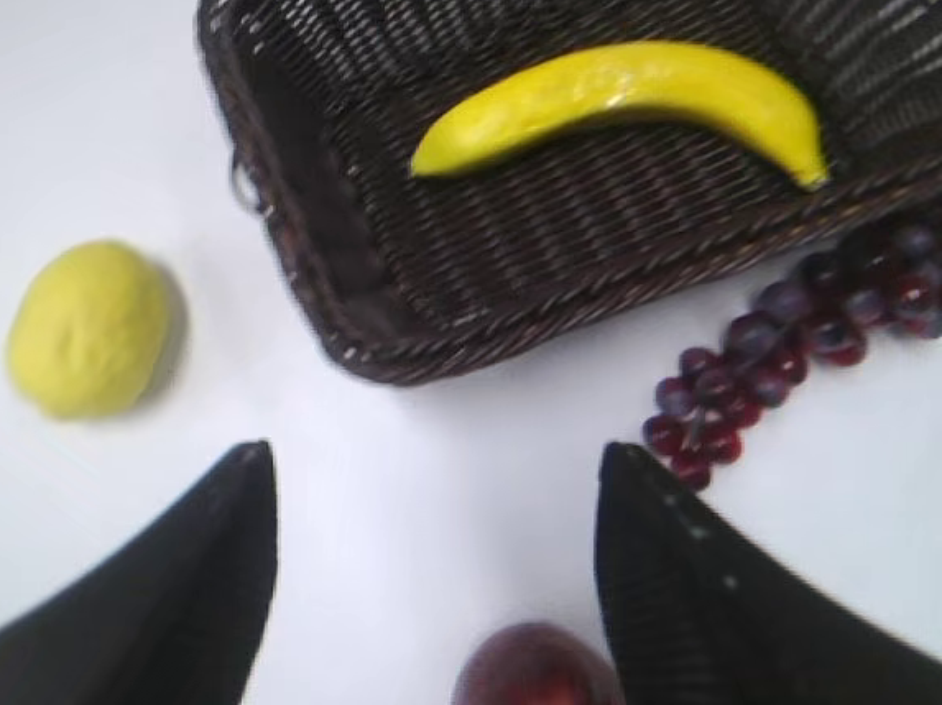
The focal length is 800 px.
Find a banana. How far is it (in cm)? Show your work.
Position in the image: (628, 96)
Edge pixels: (456, 106), (817, 118)
Size in the image = sqrt((817 - 456)^2 + (118 - 106)^2) = 361 px
Real size ≈ 16.8 cm
Distance = focal length * real size / size in the image = 800 * 16.8 / 361 = 37.2 cm
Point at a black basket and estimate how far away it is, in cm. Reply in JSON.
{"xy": [300, 247], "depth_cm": 32.9}
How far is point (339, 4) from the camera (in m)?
0.387
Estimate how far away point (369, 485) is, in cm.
38.0
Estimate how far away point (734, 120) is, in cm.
38.1
